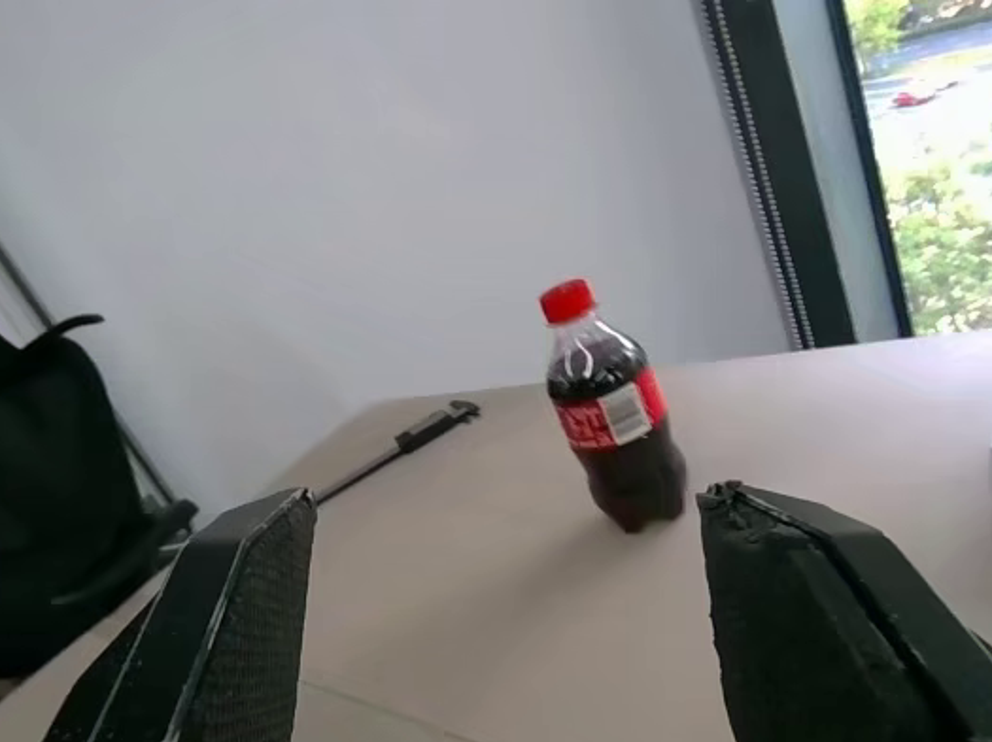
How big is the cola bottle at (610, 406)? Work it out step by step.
Actual size ≈ 14.9 cm
Edge pixels: (561, 284), (656, 520)
Apparent size = sqrt((656 - 561)^2 + (520 - 284)^2) = 254 px
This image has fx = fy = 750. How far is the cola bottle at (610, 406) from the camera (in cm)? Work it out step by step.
Distance from the camera = focal length * actual size / apparent size = 750 * 14.9 / 254 = 44.0 cm
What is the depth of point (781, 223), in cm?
71.9
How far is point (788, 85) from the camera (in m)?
0.665
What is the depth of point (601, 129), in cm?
80.5
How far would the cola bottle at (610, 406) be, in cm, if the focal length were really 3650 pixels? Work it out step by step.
Distance from the camera = focal length * actual size / apparent size = 3650 * 14.9 / 254 = 214.1 cm
